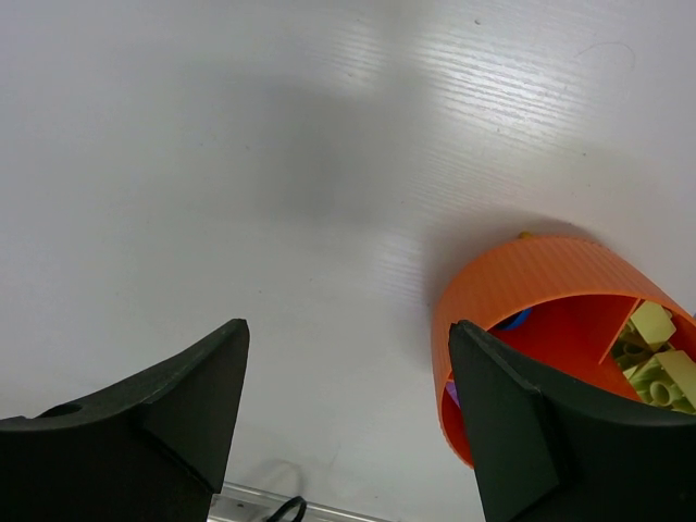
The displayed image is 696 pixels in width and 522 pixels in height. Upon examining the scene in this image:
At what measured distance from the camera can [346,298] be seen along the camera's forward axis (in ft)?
1.067

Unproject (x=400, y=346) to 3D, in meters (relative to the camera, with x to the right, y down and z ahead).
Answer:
(0.036, 0.064, 0.342)

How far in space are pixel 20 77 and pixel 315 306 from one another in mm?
244

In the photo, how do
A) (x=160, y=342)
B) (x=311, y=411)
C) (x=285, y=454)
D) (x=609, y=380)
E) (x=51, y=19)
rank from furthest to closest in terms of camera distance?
1. (x=285, y=454)
2. (x=311, y=411)
3. (x=160, y=342)
4. (x=51, y=19)
5. (x=609, y=380)

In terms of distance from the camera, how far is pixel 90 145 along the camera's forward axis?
0.285 metres

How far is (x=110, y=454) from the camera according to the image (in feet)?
0.211

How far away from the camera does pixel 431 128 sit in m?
0.265

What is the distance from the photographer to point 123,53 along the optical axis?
0.258 m

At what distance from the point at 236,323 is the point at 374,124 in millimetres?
173

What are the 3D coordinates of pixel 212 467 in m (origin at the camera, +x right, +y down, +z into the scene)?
(-0.037, 0.052, 0.110)

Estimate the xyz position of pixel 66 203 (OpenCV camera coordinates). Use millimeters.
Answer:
(-209, -45, 306)

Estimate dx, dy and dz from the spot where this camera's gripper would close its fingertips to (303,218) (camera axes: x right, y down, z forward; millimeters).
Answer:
(-33, -55, 149)

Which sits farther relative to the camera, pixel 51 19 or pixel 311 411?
pixel 311 411

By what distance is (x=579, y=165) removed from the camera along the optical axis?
26.8cm

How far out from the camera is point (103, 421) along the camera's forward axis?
65 mm

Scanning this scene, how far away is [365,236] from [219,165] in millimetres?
110

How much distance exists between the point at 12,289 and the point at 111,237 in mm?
110

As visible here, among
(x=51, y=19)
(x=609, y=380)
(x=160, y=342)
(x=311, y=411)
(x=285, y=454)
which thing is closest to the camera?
(x=609, y=380)

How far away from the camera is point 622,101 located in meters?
0.250

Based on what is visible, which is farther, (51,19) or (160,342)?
(160,342)

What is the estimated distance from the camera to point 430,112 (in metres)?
0.261

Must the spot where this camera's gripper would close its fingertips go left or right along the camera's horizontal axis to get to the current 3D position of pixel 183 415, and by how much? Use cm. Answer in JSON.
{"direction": "left", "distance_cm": 3.4}

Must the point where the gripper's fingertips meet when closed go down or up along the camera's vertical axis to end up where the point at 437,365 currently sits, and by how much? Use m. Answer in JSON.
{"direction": "down", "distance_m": 0.038}

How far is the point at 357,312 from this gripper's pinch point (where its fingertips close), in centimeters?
18.2

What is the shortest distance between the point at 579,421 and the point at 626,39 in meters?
0.255

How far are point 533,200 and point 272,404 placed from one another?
273mm

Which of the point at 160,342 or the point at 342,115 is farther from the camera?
the point at 160,342
